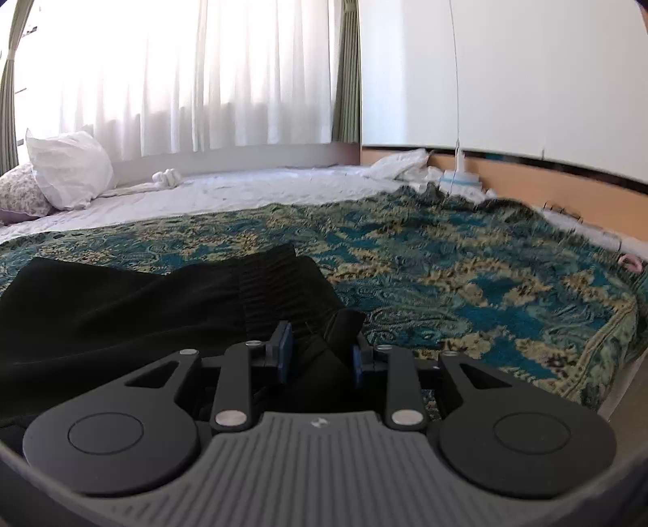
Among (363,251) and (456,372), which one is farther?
(363,251)

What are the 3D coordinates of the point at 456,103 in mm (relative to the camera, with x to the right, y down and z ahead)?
(485, -555, 910)

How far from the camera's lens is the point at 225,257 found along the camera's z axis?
13.86 inches

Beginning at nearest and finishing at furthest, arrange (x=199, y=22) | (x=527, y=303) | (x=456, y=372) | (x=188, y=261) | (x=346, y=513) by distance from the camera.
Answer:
(x=346, y=513) → (x=456, y=372) → (x=527, y=303) → (x=188, y=261) → (x=199, y=22)

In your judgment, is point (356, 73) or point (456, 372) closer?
point (456, 372)

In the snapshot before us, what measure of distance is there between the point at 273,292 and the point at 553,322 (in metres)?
0.22

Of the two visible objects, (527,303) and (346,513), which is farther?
(527,303)

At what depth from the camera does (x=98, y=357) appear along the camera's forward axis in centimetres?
11.6

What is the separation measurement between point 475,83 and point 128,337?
1115mm

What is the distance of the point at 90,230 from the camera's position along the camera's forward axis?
0.50m

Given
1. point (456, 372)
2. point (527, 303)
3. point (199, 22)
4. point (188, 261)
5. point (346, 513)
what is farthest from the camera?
point (199, 22)

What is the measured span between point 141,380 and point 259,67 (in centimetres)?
180.1

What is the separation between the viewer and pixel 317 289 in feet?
0.69

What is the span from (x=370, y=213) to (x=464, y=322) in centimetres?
36.1

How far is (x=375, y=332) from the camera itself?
204 millimetres

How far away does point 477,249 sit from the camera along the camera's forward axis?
0.34m

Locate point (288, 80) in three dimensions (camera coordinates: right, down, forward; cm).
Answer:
(-18.9, -102.4, 153.5)

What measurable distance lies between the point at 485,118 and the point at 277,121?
115.9 centimetres

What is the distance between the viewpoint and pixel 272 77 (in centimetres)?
149.8

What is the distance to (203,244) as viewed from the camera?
409 millimetres

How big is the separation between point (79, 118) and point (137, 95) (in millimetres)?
381

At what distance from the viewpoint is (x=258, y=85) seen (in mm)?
1489

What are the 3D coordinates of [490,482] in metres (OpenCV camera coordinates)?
(0.029, 0.038, 0.035)
